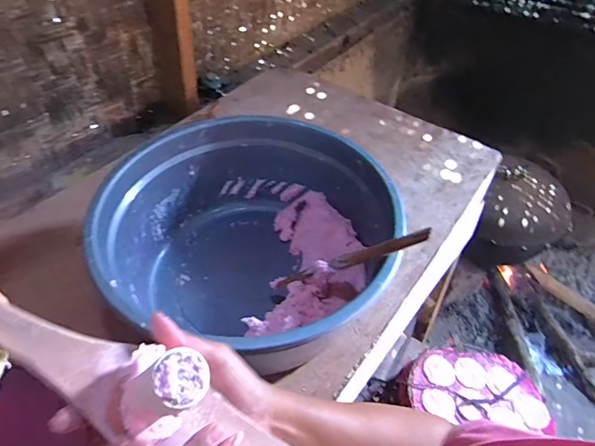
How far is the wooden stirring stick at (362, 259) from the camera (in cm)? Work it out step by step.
Opposite edges: (278, 281), (430, 234)
Real span ≈ 21.1 cm
Apparent span = √((430 - 278)² + (281 - 234)²) = 159 px
Focal length ≈ 430 px
Depth = focal length · real span / apparent span = 430 · 21.1 / 159 = 57.1 cm
